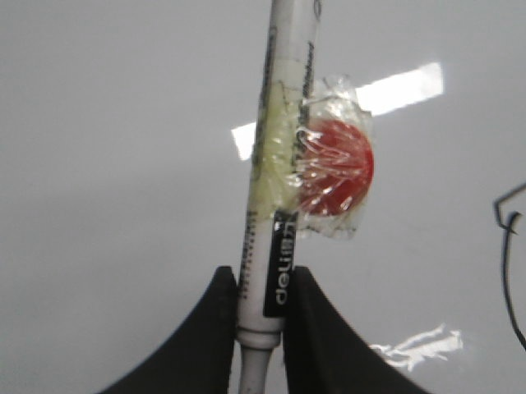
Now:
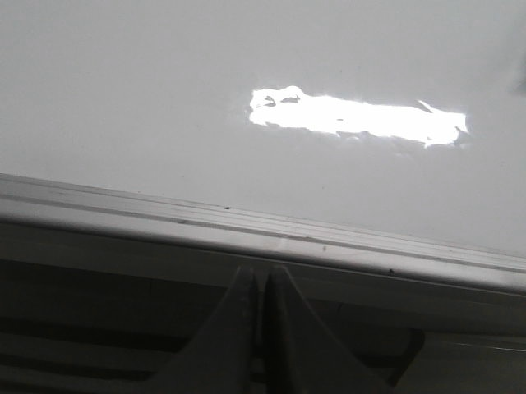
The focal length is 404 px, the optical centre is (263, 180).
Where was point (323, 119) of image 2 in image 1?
out of view
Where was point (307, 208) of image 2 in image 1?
out of view
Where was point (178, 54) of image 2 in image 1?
out of view
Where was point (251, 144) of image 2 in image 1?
out of view
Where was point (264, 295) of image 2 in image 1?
on the gripper
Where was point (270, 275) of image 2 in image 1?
on the gripper
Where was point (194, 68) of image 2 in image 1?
out of view
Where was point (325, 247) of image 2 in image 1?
out of view
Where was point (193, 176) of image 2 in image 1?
out of view
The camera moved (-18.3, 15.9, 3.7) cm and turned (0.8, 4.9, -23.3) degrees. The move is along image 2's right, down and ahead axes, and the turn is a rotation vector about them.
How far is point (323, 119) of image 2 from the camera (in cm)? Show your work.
Same point in image 1: out of view, so can't triangulate
Depth ≈ 21.5 cm
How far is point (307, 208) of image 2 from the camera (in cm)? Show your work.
Same point in image 1: out of view, so can't triangulate
Depth ≈ 19.9 cm
